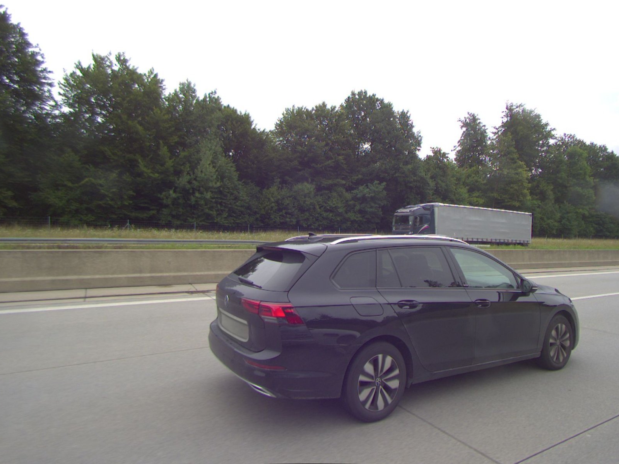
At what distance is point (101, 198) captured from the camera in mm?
39208

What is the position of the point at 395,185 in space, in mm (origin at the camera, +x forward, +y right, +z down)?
(57759, 13106, -6748)

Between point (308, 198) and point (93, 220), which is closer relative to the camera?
point (93, 220)

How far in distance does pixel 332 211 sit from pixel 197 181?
19.5 meters

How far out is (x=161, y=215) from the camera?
42.5 meters

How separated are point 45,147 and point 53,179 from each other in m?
4.55

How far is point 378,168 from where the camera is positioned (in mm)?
56735

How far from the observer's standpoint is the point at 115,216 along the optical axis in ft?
139

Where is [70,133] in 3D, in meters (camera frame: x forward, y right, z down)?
(43.66, -26.98, -10.70)

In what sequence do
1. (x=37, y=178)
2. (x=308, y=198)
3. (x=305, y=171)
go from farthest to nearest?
1. (x=305, y=171)
2. (x=308, y=198)
3. (x=37, y=178)

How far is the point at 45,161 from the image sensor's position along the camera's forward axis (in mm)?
40788

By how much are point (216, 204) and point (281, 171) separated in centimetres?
1580

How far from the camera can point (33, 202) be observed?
40922 millimetres

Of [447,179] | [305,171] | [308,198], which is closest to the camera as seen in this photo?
[308,198]

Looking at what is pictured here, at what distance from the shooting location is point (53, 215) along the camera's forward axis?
3939 cm

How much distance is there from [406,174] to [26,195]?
47494 mm

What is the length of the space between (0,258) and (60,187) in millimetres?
34990

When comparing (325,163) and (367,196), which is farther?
(325,163)

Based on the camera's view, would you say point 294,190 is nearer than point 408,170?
Yes

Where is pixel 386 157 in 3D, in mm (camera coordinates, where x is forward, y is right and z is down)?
(58787, 11951, -11140)

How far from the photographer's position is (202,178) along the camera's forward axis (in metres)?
43.3

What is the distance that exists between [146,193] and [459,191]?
53.5 metres

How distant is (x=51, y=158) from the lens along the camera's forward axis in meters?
40.0
